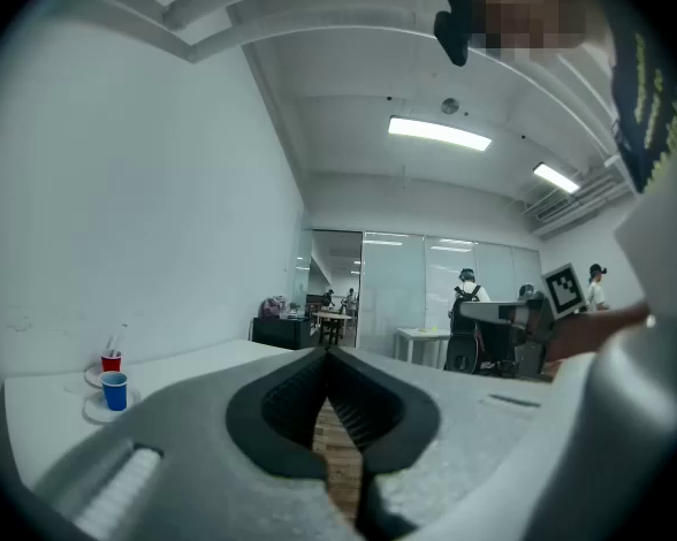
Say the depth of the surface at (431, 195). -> 2.97 metres
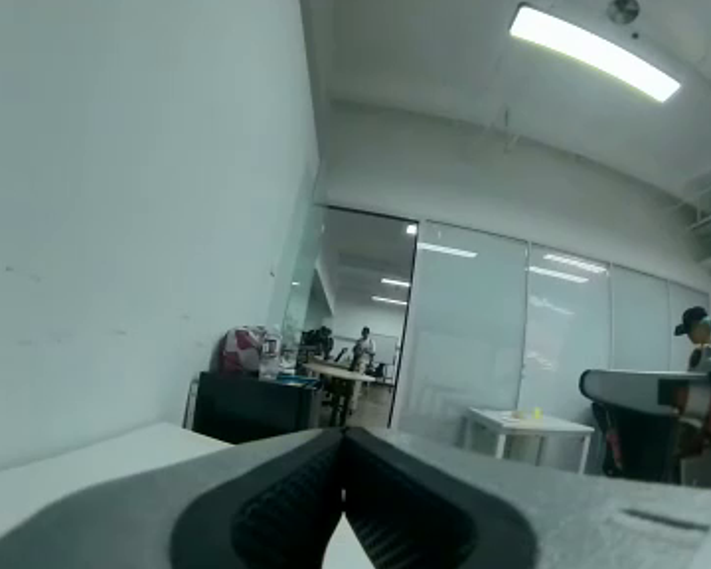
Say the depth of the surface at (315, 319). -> 3.59 metres
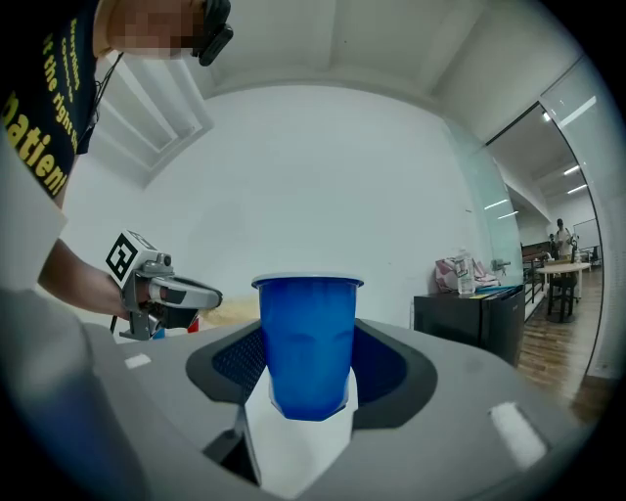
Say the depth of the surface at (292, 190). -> 0.69 metres
